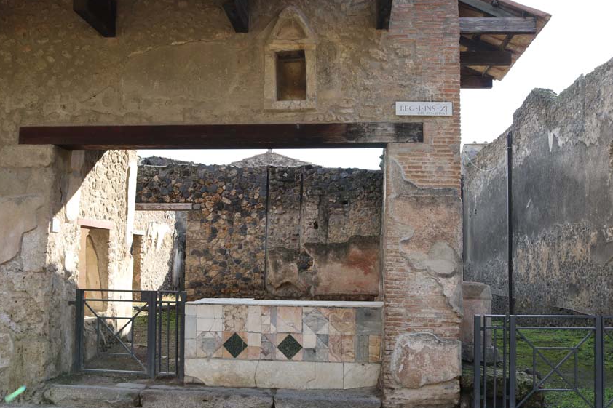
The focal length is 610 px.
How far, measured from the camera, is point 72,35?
21.7 ft

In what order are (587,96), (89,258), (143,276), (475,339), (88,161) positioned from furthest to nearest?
1. (143,276)
2. (587,96)
3. (89,258)
4. (88,161)
5. (475,339)

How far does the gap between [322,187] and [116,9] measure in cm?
788

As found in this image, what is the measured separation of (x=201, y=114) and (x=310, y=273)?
779cm

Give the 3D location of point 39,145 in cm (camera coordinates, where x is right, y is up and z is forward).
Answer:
(-289, 64, 655)

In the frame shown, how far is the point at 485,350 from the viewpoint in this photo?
578 centimetres

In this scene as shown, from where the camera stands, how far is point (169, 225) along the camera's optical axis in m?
20.3

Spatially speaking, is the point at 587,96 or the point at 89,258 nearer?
the point at 89,258

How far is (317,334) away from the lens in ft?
20.9

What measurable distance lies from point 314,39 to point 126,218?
14.9 ft

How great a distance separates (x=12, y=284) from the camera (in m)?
6.46

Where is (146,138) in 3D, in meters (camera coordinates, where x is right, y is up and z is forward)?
(-1.70, 0.70, 6.45)

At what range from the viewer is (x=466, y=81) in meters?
8.20

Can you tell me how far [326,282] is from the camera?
1361cm

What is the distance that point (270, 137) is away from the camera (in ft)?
20.9

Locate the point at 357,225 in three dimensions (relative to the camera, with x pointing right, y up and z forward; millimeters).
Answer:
(1143, -487, 13642)

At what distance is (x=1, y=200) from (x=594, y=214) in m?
10.5

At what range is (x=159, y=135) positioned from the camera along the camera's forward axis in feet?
21.2

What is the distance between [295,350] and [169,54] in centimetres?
342

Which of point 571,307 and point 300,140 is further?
point 571,307

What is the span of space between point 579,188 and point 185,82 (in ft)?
30.7

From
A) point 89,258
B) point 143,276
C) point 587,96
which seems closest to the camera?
point 89,258

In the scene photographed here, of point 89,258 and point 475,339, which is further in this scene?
point 89,258
